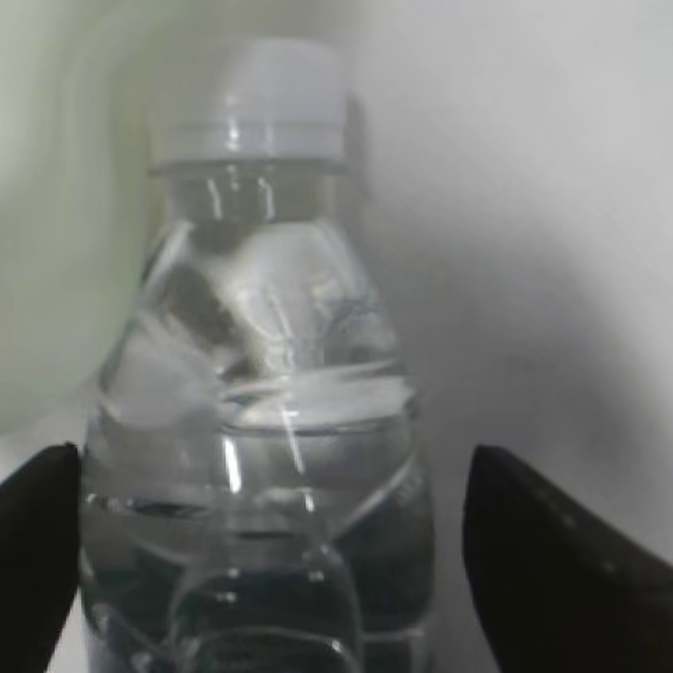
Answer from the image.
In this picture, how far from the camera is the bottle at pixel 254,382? approx. 100 mm
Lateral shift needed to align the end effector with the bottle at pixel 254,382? 3 mm left
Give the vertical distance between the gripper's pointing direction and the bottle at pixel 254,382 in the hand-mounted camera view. 30 mm up
